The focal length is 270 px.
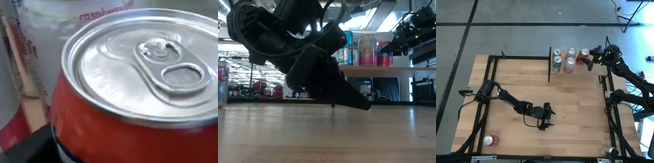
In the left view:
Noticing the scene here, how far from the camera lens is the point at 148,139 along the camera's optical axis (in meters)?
0.065

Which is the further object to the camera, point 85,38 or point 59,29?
point 59,29

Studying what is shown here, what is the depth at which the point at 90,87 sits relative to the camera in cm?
7.3

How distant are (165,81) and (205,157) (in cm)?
2.2

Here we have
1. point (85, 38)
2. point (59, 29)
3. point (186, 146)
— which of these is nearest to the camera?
point (186, 146)

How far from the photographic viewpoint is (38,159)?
0.072 m

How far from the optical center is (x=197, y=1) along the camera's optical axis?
9.757 feet

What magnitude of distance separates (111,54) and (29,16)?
0.072 meters

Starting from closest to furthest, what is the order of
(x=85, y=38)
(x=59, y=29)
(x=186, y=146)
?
(x=186, y=146) < (x=85, y=38) < (x=59, y=29)

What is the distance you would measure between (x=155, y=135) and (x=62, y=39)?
0.080 m

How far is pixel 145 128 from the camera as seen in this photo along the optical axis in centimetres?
6.5

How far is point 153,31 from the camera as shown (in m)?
0.090

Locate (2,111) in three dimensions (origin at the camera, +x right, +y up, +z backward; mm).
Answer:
(-55, -16, -142)

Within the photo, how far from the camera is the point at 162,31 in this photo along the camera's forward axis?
0.295ft

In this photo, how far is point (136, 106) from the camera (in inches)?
2.63

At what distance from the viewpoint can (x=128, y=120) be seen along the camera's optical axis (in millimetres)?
64

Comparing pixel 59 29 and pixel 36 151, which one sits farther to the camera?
pixel 59 29

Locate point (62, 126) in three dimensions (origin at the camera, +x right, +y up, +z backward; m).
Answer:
(-0.013, -0.013, -0.078)

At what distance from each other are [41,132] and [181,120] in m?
0.049

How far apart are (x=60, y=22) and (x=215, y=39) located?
72 millimetres

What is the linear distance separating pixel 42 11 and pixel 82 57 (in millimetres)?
61

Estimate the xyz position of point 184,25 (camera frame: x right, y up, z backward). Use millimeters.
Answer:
(26, 19, -92)

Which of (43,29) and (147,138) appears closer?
(147,138)
